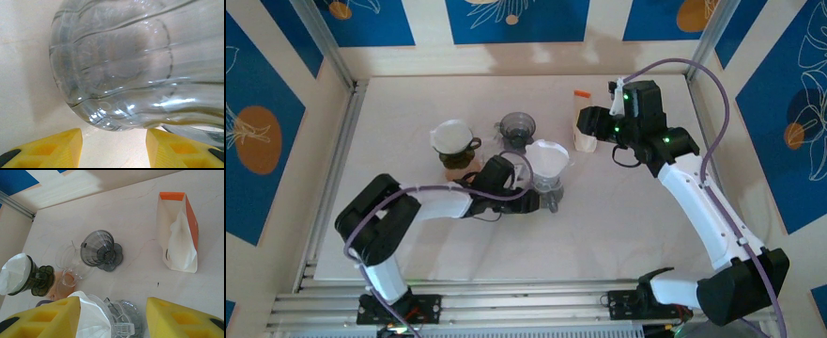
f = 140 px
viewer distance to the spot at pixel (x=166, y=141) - 7.0 cm
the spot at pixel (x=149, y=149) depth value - 8.7 cm
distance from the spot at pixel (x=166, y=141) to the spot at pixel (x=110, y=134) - 6.2 cm
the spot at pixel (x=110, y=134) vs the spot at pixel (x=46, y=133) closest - the spot at pixel (x=46, y=133)
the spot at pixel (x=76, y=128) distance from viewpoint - 8.8 cm
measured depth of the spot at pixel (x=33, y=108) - 8.6 cm
